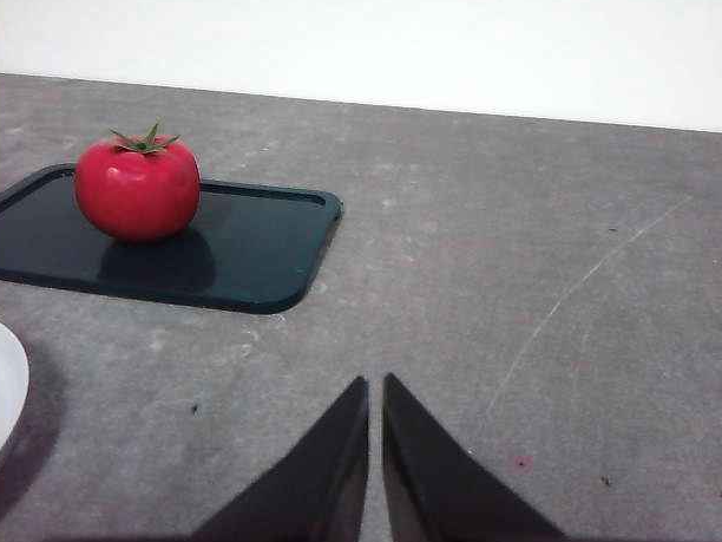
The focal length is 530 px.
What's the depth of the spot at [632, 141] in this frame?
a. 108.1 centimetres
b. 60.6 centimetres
b
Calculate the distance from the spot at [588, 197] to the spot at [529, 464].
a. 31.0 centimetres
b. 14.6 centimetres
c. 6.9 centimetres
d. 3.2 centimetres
a
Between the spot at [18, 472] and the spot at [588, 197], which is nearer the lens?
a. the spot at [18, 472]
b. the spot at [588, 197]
a
